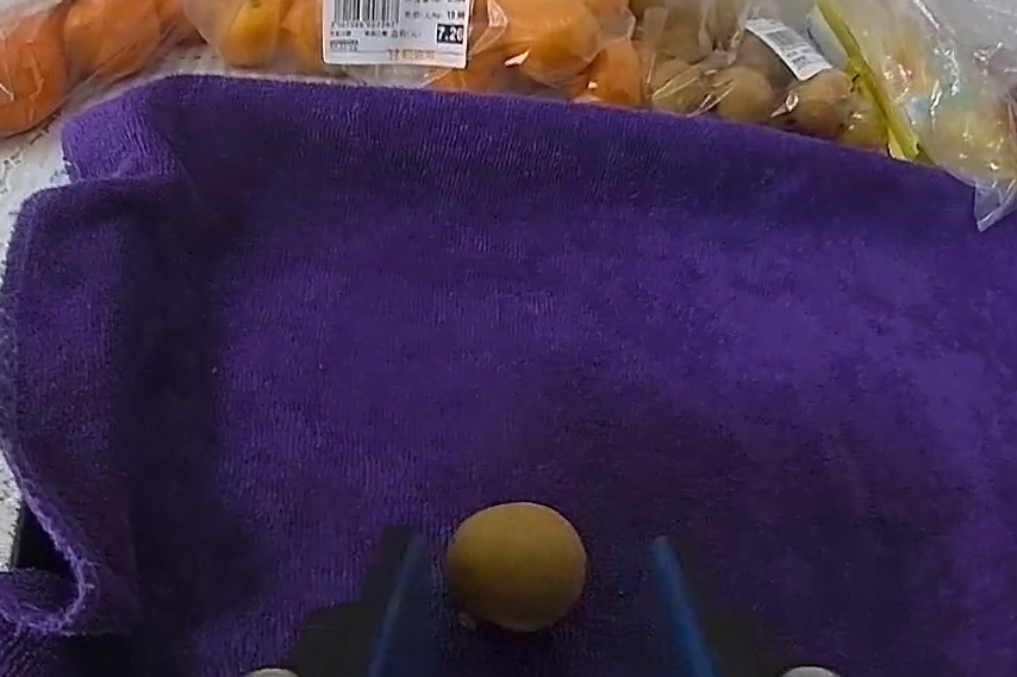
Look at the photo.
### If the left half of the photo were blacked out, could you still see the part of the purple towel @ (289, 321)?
No.

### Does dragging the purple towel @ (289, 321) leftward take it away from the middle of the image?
Yes.

